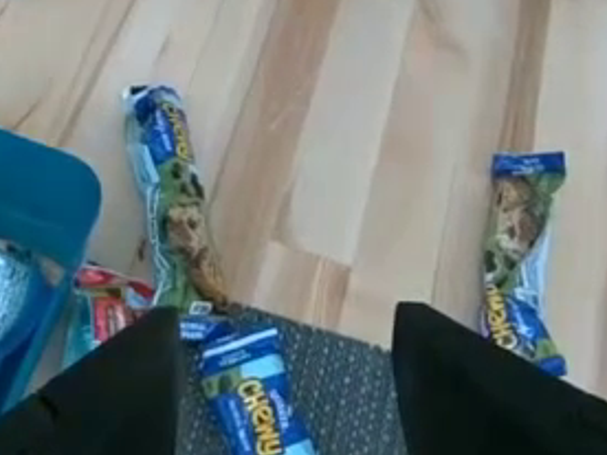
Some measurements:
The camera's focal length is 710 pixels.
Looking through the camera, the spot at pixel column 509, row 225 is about 383 mm away.
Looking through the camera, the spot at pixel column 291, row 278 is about 359 mm away.
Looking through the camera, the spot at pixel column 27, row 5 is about 376 mm away.
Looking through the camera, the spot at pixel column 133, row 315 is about 310 mm away.
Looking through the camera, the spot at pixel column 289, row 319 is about 350 mm away.
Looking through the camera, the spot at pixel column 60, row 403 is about 70 mm away.
